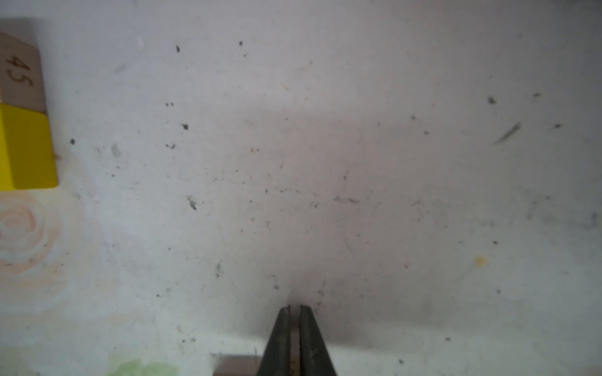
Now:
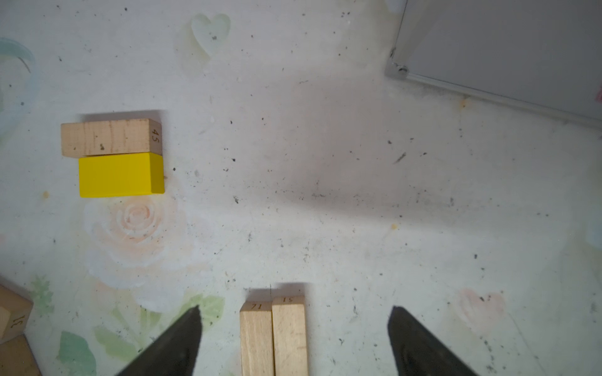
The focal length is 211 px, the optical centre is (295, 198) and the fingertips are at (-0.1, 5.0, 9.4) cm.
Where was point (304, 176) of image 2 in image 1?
[321, 163]
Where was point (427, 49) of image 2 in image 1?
out of view
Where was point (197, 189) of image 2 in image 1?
[118, 181]
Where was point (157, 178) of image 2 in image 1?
[34, 160]
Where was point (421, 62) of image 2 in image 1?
out of view
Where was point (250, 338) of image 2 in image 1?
out of view
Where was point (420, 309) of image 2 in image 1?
out of view
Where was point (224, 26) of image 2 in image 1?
out of view
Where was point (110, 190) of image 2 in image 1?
out of view
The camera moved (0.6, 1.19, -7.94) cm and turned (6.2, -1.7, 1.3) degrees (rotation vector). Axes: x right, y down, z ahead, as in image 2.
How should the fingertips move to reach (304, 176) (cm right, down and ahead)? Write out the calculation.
Match in image 1: (321, 163)
Lens distortion: small
With the camera's turn undone = (321, 163) rotated by (-6.2, 1.7, -1.3) degrees = (326, 185)
Disparity in x = 326 - 304 = 22 px
Pixels from centre = 326 - 295 = 31 px
Depth = (focal length * move right - pixels from centre * move ahead) / disparity = (211 * 0.6 - 31 * (-7.94)) / 22 = (126.6 - (-246.14)) / 22 = 372.74 / 22 = 16.9 cm
Right of the camera = (x - centre x) * depth / focal length = (304 - 295) * 16.9 / 211 = 0.7 cm
Down from the camera = (y - centre y) * depth / focal length = (176 - 198) * 16.9 / 211 = -1.8 cm
From the fingertips = (right, down, depth) - fingertips = (0.7, -1.8, 16.9) - (-0.1, 5.0, 9.4) = (0.8, -6.8, 7.5) cm
Is that point where the fingertips would close? no
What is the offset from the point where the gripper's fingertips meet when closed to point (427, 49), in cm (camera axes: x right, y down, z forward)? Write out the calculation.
Match in image 1: out of view, so can't triangulate
Estimated depth ≈ 12.8 cm
Right of the camera ≈ 8.0 cm
Down from the camera ≈ -8.5 cm
From the fingertips = (right, down, depth) - fingertips = (8.0, -8.5, 12.8) - (-0.1, 5.0, 9.4) = (8.1, -13.5, 3.4) cm
Is that point where the fingertips would close? no
